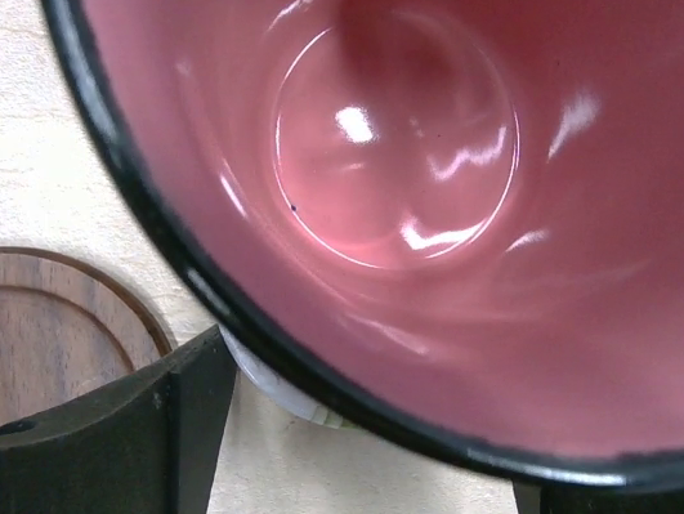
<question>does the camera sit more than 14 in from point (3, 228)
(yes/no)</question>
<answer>No.</answer>
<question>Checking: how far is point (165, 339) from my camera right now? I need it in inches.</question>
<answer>Roughly 6.0 in.</answer>
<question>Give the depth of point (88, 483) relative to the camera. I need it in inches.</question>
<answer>The depth is 2.8 in.</answer>
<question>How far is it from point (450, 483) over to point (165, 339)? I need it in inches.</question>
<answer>Approximately 4.1 in.</answer>
